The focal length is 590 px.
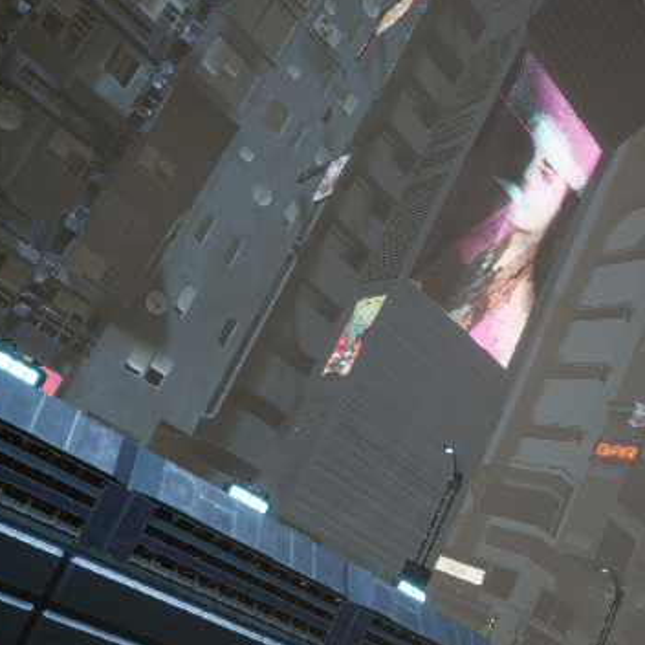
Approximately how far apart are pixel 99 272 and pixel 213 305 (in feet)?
19.7

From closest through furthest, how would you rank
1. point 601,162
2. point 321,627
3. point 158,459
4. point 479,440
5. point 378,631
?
point 158,459, point 321,627, point 378,631, point 479,440, point 601,162

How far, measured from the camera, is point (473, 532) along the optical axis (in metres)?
50.9

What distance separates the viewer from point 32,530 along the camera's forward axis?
8578mm

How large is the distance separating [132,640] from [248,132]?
2131cm

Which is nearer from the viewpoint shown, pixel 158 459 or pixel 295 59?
pixel 158 459

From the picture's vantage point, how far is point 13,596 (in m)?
8.04

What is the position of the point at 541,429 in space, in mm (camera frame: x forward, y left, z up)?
(53228, -18599, -9688)

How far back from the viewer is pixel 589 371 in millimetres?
53857

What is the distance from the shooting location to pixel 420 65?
34049 mm

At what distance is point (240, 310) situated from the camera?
82.0ft

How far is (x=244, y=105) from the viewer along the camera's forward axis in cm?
2585

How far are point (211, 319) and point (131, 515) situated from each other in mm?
15024

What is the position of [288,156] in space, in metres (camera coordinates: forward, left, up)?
(26.98, 1.67, 6.90)

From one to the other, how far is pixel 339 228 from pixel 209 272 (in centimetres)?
881

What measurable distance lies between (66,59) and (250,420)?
51.6ft

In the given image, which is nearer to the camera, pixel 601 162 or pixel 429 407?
pixel 429 407

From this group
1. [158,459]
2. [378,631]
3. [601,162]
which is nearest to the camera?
[158,459]

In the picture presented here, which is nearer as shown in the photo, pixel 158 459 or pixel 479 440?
pixel 158 459

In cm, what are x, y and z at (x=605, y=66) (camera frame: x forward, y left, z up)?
(3576, -1420, 1269)

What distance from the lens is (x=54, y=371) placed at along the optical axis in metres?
18.6

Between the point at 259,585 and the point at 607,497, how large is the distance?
147ft

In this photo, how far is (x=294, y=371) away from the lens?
2814cm
